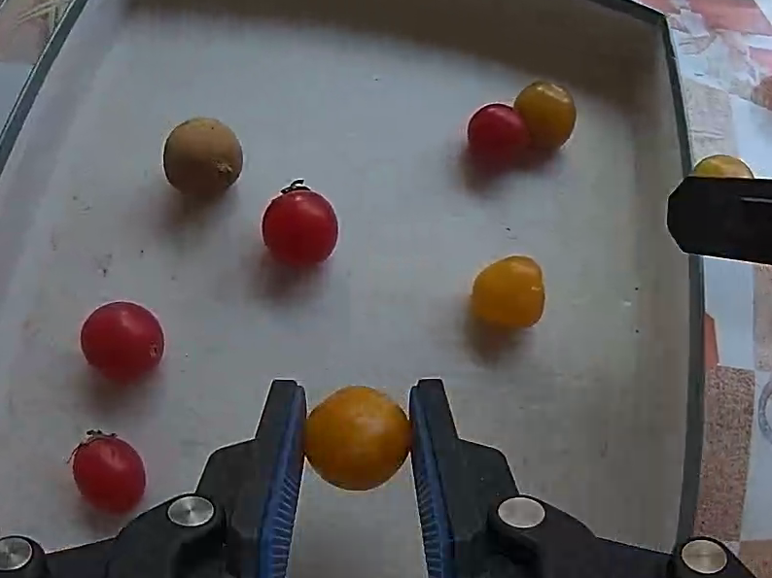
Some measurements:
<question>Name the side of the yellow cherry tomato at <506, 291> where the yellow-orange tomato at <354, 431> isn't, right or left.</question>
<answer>Right</answer>
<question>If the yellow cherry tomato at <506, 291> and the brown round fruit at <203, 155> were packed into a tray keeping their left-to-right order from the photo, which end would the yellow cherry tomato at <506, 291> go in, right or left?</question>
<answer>Right</answer>
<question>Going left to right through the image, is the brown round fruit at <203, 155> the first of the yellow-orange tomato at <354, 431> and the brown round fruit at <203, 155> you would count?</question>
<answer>Yes</answer>
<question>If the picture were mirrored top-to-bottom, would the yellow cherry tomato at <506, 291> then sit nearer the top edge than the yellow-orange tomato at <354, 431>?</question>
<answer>No</answer>
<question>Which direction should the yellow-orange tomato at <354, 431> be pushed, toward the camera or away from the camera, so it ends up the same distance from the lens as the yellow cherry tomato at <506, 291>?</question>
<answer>Away from the camera</answer>
